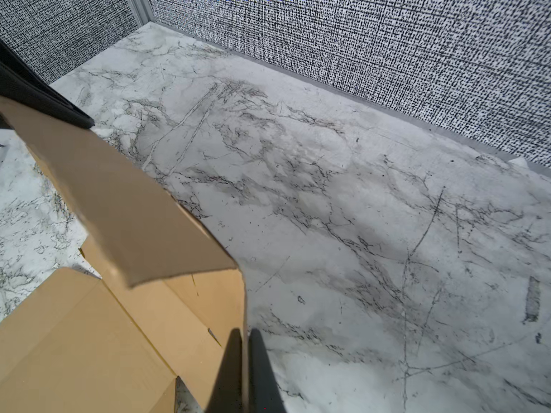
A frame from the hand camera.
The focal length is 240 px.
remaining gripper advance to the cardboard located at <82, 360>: 8.7 cm.
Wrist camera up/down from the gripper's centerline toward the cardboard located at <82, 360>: Down.
